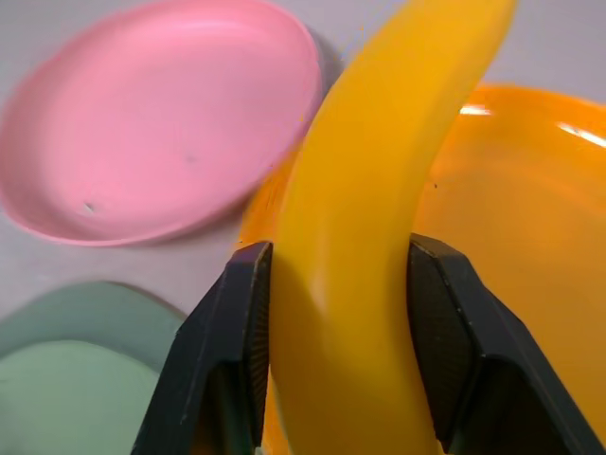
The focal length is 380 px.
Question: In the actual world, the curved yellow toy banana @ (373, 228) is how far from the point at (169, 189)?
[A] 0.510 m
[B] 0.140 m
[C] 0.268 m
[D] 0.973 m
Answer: [B] 0.140 m

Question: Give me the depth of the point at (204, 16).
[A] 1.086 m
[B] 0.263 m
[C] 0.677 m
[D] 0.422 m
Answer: [B] 0.263 m

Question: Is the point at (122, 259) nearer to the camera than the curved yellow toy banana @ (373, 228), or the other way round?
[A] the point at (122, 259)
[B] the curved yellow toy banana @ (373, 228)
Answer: [B] the curved yellow toy banana @ (373, 228)

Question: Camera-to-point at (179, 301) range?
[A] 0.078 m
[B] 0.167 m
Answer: [B] 0.167 m

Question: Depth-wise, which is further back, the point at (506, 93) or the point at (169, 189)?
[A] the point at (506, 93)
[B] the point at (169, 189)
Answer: [B] the point at (169, 189)

